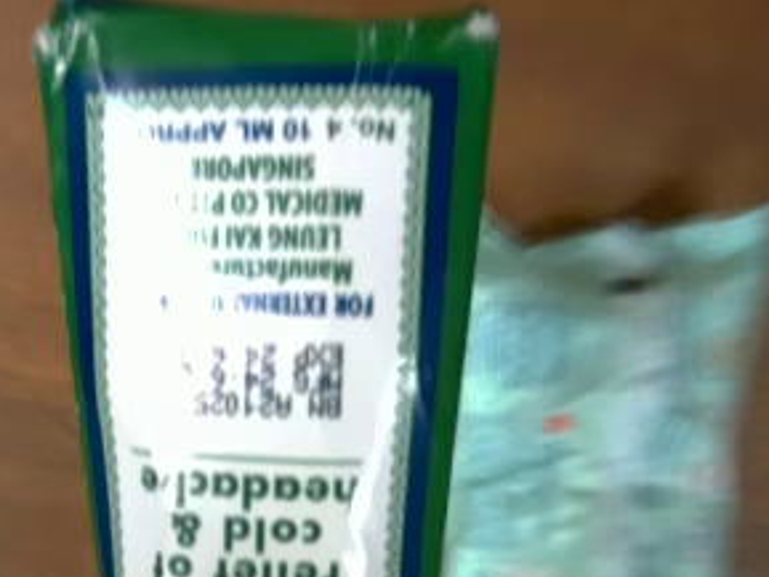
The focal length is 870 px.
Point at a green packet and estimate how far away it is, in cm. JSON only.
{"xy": [272, 136], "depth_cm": 5.6}
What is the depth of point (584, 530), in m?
0.218
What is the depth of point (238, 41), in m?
0.056
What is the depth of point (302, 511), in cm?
6.2
